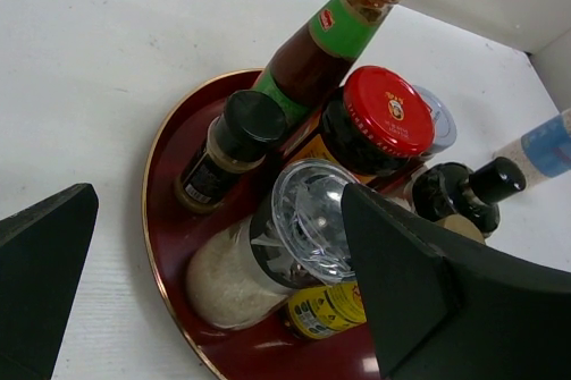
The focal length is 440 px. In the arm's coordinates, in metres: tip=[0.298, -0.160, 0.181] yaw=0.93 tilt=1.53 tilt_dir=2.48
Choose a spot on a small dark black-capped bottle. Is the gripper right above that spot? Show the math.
Small dark black-capped bottle: pixel (251, 126)
Going straight down, the gripper lands at: (105, 319)
Offset right in the image ~ 0.044 m
Offset up in the image ~ 0.085 m
Image right, in the arm's axes = (cos(yaw), sin(yaw)) = (cos(0.93), sin(0.93)) = (0.598, 0.802)
Image up, in the arm's axes = (-sin(yaw), cos(yaw)) = (-0.802, 0.598)
Move = offset right * image right + offset up * image up = 0.044 * (0.598, 0.802) + 0.085 * (-0.802, 0.598) = (-0.042, 0.086) m
Target = tip + move = (0.298, -0.160) + (-0.042, 0.086) = (0.256, -0.074) m
Distance to move = sqrt((-0.042)**2 + 0.086**2) = 0.096 m
Lined up (within 0.02 m)? 0.096 >= 0.02, so no
